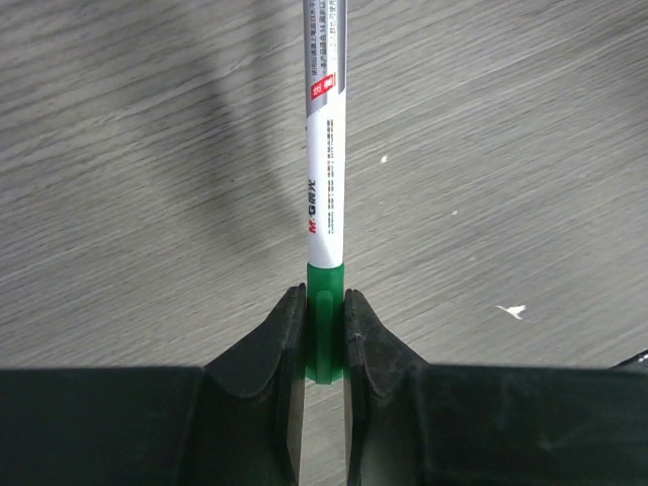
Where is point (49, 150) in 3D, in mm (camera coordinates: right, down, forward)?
(-86, -29, 137)

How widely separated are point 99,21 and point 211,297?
4.08 inches

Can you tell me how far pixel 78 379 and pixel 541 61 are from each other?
18.9 cm

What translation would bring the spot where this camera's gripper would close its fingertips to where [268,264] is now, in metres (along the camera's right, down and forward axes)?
(-0.022, -0.010, 0.031)

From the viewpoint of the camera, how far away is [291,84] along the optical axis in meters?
0.148

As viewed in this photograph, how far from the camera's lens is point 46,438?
0.031m

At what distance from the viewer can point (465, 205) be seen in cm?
19.4

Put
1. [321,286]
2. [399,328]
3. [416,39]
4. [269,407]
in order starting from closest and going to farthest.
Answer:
[269,407] < [321,286] < [416,39] < [399,328]

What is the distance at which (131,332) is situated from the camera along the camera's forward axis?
0.585 feet

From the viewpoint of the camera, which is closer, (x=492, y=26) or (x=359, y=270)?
(x=492, y=26)

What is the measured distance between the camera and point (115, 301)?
0.555 feet

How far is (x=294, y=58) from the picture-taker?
0.144 m

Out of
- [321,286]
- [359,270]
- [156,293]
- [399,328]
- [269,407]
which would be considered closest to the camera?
[269,407]

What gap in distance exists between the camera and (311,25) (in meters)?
0.104

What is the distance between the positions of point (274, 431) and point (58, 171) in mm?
120

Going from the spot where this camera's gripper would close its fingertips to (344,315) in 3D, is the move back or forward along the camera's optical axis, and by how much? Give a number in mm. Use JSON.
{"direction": "back", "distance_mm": 24}

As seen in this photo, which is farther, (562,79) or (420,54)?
(562,79)

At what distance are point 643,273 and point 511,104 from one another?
0.159m

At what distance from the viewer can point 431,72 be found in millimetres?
159

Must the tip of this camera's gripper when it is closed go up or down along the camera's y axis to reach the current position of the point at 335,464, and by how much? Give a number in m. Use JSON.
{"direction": "down", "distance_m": 0.115}

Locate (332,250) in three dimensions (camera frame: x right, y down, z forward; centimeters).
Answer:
(0.2, 0.2, 12.3)

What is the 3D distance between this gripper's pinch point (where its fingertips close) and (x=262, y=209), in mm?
43

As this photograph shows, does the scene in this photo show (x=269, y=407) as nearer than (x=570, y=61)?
Yes

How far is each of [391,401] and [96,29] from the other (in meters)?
0.134

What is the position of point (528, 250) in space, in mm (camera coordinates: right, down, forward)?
(103, 4, 219)

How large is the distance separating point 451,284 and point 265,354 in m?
0.148

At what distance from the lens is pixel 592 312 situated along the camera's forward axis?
261 millimetres
